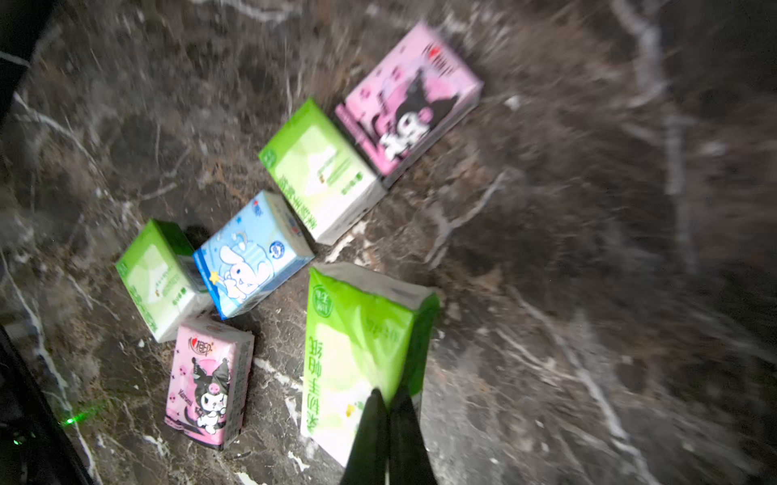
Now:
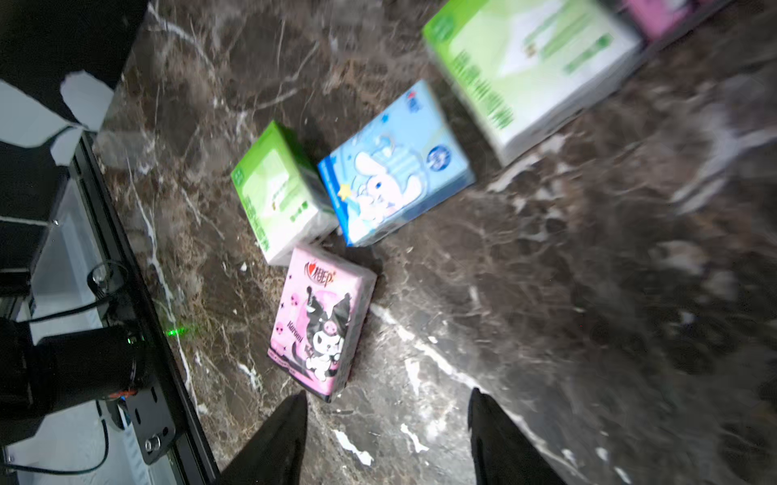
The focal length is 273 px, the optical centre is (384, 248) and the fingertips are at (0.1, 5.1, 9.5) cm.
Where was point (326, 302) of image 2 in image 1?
[208, 368]
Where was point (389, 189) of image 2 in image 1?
[246, 273]
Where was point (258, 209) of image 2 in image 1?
[144, 297]
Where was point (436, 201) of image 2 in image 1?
[289, 274]
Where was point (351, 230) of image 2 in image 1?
[222, 306]
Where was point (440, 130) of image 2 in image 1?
[275, 230]
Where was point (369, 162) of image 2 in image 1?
[230, 254]
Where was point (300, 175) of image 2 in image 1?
[177, 265]
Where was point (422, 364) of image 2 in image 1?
[297, 400]
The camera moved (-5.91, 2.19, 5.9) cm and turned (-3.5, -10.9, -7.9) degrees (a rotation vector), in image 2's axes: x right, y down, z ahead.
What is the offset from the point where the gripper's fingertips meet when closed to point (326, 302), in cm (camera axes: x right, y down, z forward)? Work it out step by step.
In image 1: (208, 368)
Lens distortion: small
Without the rotation = (208, 368) rotated by (3.5, 10.9, 7.9) degrees = (265, 319)
Parallax in x = 265 − 326 = -61 px
Pixels from centre = 265 − 384 = -119 px
Depth = (focal length × move right − pixels from centre × move ahead) / parallax = (273 × (-5.91) − (-119) × 5.9) / (-61) = (-1613.43 − (-702.1)) / (-61) = -911.33 / (-61) = 14.9 cm
Right of the camera ≈ -3.2 cm
Down from the camera ≈ 2.7 cm
From the fingertips = (right, down, depth) − fingertips = (-3.2, 2.7, 14.9) − (0.1, 5.1, 9.5) = (-3.3, -2.4, 5.4) cm
Is that point where the fingertips would close? no
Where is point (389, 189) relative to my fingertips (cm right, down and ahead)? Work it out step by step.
In image 1: (246, 273)
Lens distortion: small
Without the rotation = (246, 273) rotated by (3.5, 10.9, 7.9) degrees = (305, 241)
Parallax in x = 305 − 389 = -84 px
Pixels from centre = 305 − 384 = -79 px
Depth = (focal length × move right − pixels from centre × move ahead) / parallax = (273 × (-5.91) − (-79) × 5.9) / (-84) = (-1613.43 − (-466.1)) / (-84) = -1147.33 / (-84) = 13.7 cm
Right of the camera = (x − centre x) × depth / focal length = (389 − 384) × 13.7 / 273 = 0.3 cm
Down from the camera = (y − centre y) × depth / focal length = (189 − 248) × 13.7 / 273 = -3.0 cm
From the fingertips = (right, down, depth) − fingertips = (0.3, -3.0, 13.7) − (0.1, 5.1, 9.5) = (0.2, -8.1, 4.2) cm
Is that point where the fingertips would close? no
